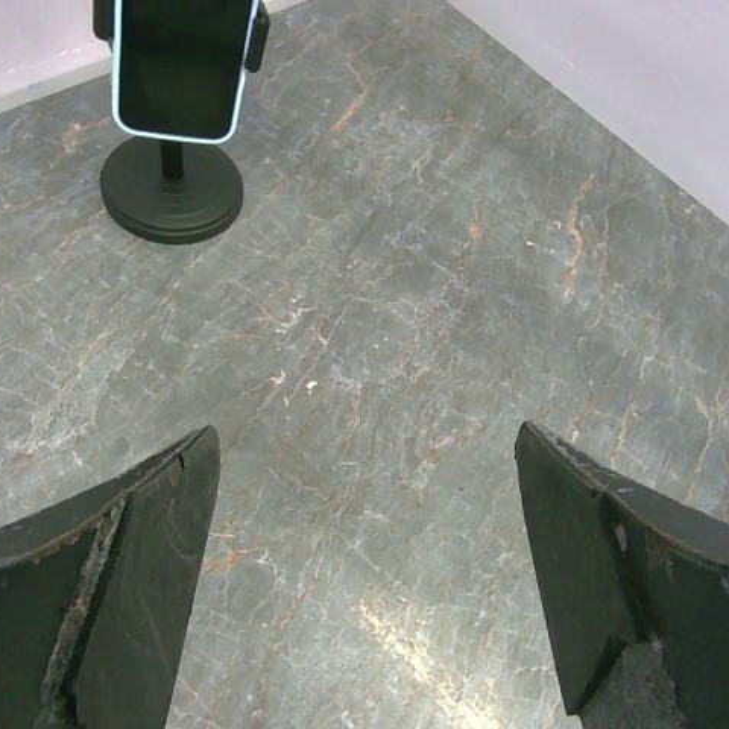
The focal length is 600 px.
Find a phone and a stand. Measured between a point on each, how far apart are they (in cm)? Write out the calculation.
Phone: at (178, 69), depth ≈ 35.2 cm
Stand: at (172, 190), depth ≈ 47.6 cm
Gap in the image plane ≈ 5.8 cm
Depth gap = 47.6 - 35.2 = 12.4 cm
Total distance = √(gap in the image plane² + depth gap²) = √(5.8² + 12.4²) = 13.7 cm
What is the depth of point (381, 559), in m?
0.40
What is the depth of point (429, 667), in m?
0.37
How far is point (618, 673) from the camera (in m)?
0.09
